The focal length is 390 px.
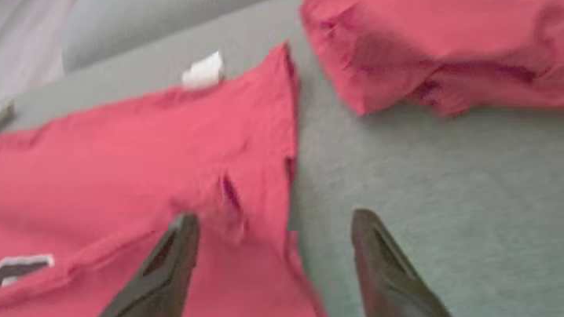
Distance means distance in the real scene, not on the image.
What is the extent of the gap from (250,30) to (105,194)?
7.50 inches

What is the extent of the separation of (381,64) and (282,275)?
0.109 meters

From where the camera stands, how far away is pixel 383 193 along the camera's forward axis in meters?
0.185

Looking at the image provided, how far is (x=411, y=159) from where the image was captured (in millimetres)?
194

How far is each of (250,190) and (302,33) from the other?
0.534ft

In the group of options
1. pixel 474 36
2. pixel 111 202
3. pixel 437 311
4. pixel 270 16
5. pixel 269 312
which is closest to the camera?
pixel 437 311

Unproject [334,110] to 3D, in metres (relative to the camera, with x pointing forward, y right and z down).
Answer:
(0.229, 0.030, -0.028)

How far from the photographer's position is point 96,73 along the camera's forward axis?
37.1cm

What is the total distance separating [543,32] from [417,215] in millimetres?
99

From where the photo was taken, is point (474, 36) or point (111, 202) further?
point (111, 202)

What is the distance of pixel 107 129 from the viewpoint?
267 mm

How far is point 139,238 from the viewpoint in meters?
0.179

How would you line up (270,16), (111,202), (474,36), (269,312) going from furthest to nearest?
(270,16) → (111,202) → (474,36) → (269,312)

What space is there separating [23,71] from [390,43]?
1.612 meters

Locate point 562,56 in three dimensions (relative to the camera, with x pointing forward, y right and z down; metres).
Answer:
(0.173, 0.122, -0.044)

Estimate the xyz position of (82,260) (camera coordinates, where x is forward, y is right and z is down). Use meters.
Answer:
(0.180, -0.097, 0.050)

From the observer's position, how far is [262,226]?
0.168 meters

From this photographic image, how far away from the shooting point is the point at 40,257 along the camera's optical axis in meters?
0.209

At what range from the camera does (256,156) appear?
21.1cm

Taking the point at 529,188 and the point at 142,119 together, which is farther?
the point at 142,119

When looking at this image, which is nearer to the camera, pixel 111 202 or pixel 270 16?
pixel 111 202

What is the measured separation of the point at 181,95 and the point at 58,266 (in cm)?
13.2

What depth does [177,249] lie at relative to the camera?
90 millimetres
